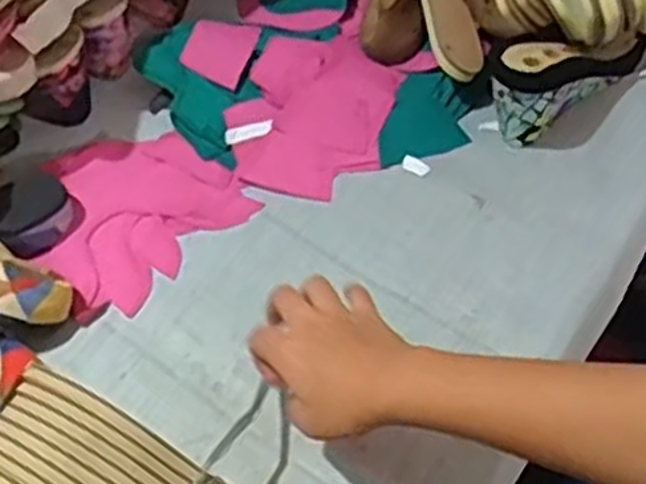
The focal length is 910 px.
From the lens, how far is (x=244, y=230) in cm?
73.3

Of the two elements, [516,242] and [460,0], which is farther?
[460,0]

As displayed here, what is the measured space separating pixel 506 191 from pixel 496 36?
150 mm

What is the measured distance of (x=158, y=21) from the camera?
865 mm

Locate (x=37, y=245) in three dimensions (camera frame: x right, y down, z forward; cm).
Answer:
(-21.3, 0.3, 72.5)

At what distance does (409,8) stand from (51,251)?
0.351 metres

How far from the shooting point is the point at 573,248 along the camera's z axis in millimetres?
702

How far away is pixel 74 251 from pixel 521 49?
0.380 metres

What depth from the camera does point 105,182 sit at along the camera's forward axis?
764 mm

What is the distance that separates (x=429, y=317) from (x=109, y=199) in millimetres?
274

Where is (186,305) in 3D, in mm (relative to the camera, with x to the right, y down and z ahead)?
(-100, 47, 702)

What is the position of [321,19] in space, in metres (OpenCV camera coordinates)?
(0.001, -0.206, 0.843)

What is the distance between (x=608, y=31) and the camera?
75.1 cm

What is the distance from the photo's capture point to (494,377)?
0.477 meters

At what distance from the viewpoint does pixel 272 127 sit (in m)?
0.776

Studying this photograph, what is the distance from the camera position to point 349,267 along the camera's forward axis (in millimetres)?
710

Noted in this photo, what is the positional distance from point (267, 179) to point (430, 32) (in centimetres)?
18.2

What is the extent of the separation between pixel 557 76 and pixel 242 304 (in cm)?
30.2

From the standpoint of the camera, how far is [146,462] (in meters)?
0.550
